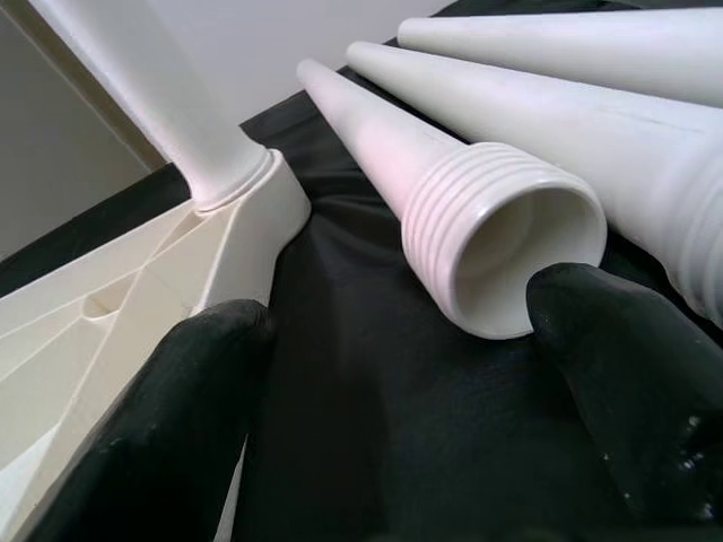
The camera depth at the spot at pixel 473,189 is 10.4 cm.
The camera depth at the spot at pixel 428,209 is 11.2 cm.
The camera depth at the spot at pixel 420,324 is 14.6 cm.
The camera depth at the spot at pixel 379,234 is 21.3 cm.
The camera depth at the spot at pixel 229,159 is 23.0 cm.
